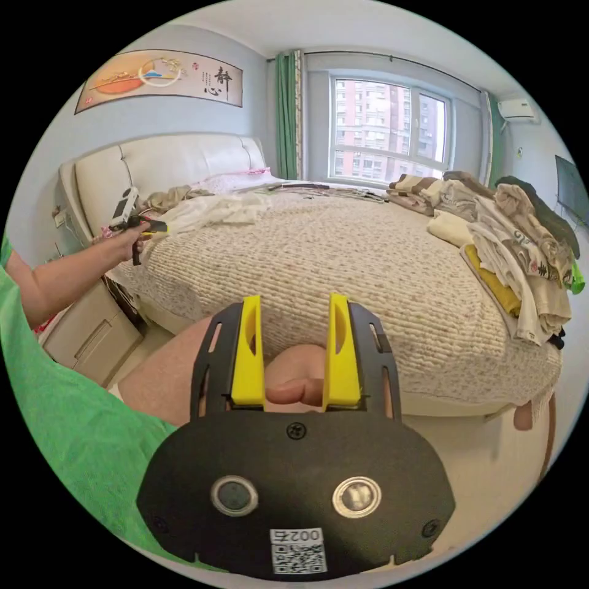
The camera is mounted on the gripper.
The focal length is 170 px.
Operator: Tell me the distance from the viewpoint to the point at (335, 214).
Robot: 0.709 meters
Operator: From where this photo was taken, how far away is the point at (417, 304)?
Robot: 0.278 meters
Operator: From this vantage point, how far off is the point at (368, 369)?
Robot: 0.068 meters
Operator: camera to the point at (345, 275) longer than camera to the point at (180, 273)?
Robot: No
